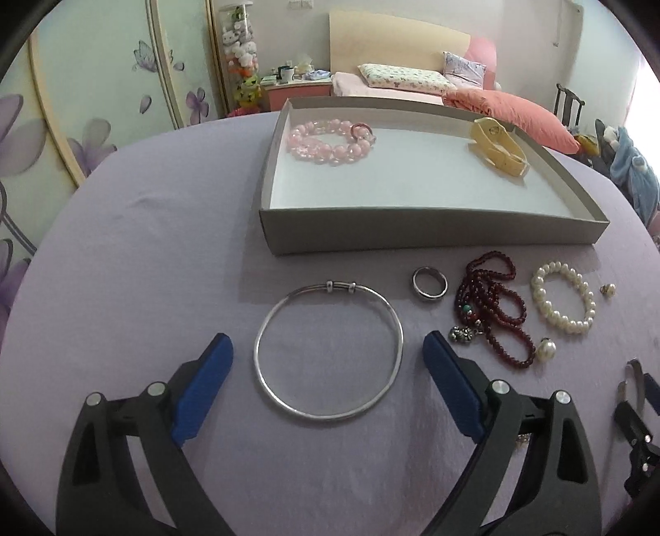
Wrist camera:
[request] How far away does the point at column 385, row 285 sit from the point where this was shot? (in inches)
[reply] 5.4 inches.
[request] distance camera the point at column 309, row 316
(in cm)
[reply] 12.6 centimetres or so.
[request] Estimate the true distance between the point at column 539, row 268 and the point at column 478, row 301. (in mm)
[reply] 68 millimetres
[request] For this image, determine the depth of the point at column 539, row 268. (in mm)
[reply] The depth is 134 millimetres.
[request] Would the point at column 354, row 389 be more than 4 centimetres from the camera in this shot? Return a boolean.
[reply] True
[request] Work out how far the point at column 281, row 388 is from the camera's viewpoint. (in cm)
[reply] The point at column 281, row 388 sits about 10.5 centimetres away.
